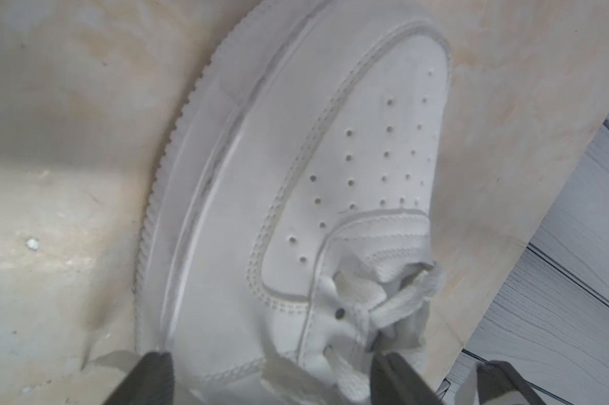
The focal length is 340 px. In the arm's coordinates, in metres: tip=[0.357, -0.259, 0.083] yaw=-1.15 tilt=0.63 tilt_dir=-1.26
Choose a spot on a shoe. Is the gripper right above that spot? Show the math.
Shoe: pixel (286, 280)
Spot straight below the gripper: (234, 321)
Gap right in the picture ~ 0.017 m
Gap up in the picture ~ 0.010 m
Picture right, in the arm's axes = (cos(yaw), sin(yaw)) = (cos(-1.15), sin(-1.15)) = (0.408, -0.913)
Picture up, in the arm's axes = (-sin(yaw), cos(yaw)) = (0.913, 0.408)
Move = gap right * picture right + gap up * picture up = 0.017 * (0.408, -0.913) + 0.010 * (0.913, 0.408) = (0.016, -0.011) m
Goal = tip + move = (0.357, -0.259) + (0.016, -0.011) = (0.373, -0.270) m
Length of the move = sqrt(0.016**2 + (-0.011)**2) = 0.019 m
Lined up (within 0.02 m)? 0.019 < 0.02, so yes
